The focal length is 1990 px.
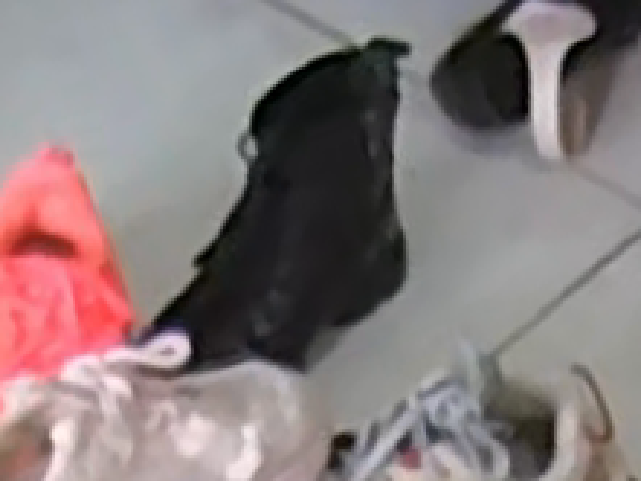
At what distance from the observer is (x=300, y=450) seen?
38.26 inches

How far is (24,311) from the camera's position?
1.050 meters

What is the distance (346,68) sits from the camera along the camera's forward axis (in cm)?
111.0

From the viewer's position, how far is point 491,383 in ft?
3.354

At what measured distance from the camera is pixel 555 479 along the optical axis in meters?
0.972

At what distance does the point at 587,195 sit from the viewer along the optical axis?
1.253m

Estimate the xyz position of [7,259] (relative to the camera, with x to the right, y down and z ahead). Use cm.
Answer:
(-16.2, 1.0, 106.0)

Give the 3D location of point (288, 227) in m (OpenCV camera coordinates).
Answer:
(-0.017, -0.007, 1.092)

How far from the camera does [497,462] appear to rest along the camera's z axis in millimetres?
951

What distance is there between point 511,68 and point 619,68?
11.6cm

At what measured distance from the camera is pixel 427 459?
980mm

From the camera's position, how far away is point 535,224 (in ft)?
4.067

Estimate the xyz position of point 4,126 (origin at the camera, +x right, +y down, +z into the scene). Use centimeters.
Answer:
(-20.1, -7.3, 130.8)
